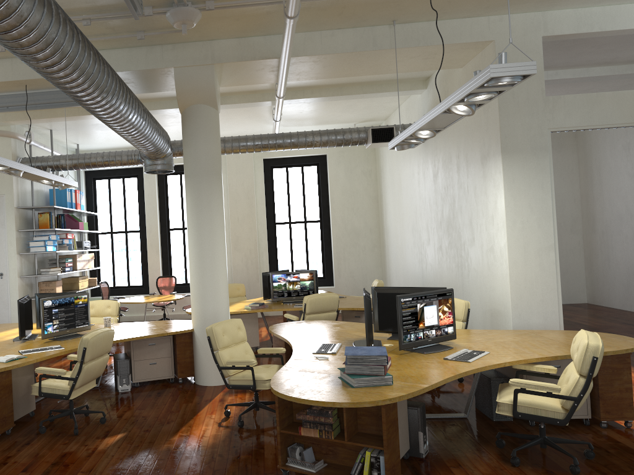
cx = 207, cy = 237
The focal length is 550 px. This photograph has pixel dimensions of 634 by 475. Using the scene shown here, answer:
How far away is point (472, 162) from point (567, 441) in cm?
418

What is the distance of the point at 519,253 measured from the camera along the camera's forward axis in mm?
6577

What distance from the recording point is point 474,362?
15.3ft

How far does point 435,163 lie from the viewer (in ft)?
29.7

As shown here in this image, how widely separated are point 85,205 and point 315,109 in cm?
652

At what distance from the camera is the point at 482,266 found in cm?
737

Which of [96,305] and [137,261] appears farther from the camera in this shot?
[137,261]

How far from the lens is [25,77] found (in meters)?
7.18

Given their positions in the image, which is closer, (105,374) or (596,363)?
(596,363)

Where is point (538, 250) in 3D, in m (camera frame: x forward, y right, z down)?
(6.56, 3.95, 0.16)

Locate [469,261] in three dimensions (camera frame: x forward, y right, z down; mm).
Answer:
(7797, 3725, 339)

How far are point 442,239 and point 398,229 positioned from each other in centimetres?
282

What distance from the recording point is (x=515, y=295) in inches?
259

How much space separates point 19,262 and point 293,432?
7.78 meters

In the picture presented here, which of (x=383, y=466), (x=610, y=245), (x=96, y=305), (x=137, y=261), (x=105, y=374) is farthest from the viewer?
(x=137, y=261)

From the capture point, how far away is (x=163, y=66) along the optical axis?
23.0 feet

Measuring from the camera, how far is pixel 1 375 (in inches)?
218

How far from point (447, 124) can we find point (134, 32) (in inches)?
146

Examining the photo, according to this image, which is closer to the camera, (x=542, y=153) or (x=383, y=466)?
(x=383, y=466)

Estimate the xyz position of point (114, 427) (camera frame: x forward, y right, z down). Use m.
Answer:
(5.72, -0.97, 1.98)

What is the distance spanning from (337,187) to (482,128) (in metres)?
6.47

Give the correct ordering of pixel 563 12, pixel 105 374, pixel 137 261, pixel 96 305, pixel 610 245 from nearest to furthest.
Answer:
pixel 563 12 < pixel 105 374 < pixel 96 305 < pixel 610 245 < pixel 137 261

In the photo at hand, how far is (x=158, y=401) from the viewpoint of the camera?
660 centimetres
